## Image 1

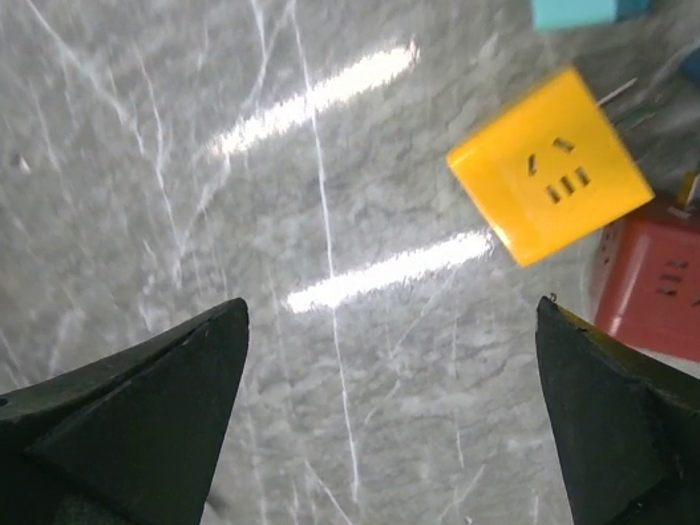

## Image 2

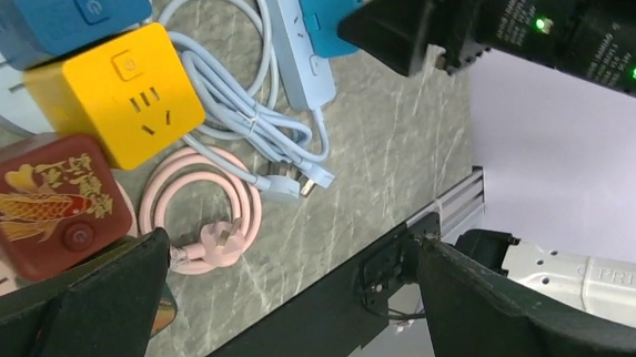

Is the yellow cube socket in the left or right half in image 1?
right
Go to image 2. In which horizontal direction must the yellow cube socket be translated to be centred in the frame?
right
